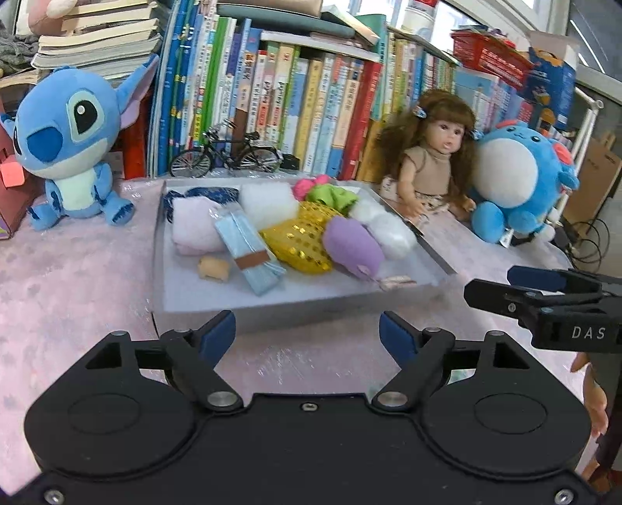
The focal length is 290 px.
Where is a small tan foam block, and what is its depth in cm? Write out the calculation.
Pixel: (212, 267)
Endpoints: (197, 265), (229, 270)
Apparent size = √((229 - 197)² + (270 - 265)²) = 32 px
Actual size ≈ 3.0 cm
Depth = focal length · actual size / apparent size = 290 · 3.0 / 32 = 27.2 cm
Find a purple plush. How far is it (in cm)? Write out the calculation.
Pixel: (350, 246)
Endpoints: (326, 228), (380, 263)
Apparent size = √((380 - 326)² + (263 - 228)²) = 64 px
Actual size ≈ 6.6 cm
Depth = focal length · actual size / apparent size = 290 · 6.6 / 64 = 29.9 cm
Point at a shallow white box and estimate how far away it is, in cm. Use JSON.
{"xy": [186, 300], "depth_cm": 23.4}
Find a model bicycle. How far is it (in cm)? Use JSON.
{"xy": [257, 155], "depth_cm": 44.5}
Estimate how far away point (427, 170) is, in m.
0.458
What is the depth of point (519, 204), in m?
0.410
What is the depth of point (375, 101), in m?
0.489
